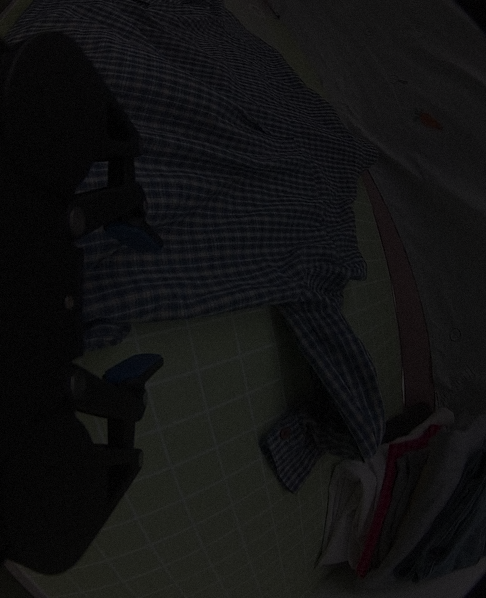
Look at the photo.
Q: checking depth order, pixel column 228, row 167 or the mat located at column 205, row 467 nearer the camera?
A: The mat located at column 205, row 467.
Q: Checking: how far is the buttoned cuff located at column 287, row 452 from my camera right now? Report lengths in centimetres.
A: Roughly 26.1 centimeters.
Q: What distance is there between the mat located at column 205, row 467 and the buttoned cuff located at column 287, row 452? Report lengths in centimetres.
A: Roughly 9.3 centimeters.
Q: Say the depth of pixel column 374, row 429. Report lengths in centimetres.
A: Roughly 21.8 centimeters.
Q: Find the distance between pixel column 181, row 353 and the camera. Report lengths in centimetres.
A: Roughly 22.4 centimeters.
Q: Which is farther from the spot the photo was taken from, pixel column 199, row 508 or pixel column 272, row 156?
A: Pixel column 272, row 156.
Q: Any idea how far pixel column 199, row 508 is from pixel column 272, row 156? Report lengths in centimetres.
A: Roughly 38.0 centimeters.
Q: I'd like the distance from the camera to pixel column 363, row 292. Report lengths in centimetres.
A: Roughly 41.4 centimeters.
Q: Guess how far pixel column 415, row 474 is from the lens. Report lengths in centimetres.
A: Roughly 26.8 centimeters.
